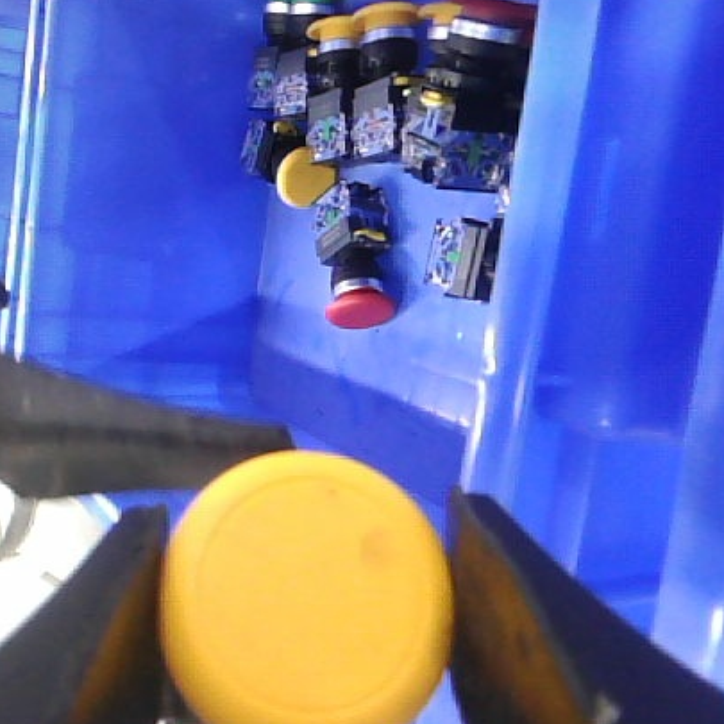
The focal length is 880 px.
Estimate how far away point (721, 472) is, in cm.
14.6
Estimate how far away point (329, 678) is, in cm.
9.6
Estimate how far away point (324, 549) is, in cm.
10.2
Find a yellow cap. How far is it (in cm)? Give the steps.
Position in the image: (306, 583)
Edge pixels: (163, 606), (451, 606)
Size in the image = 451 - 163 = 288 px
Physical size ~ 3.3 cm
Distance from the camera = focal length * physical size / size in the image = 880 * 3.3 / 288 = 10.1 cm
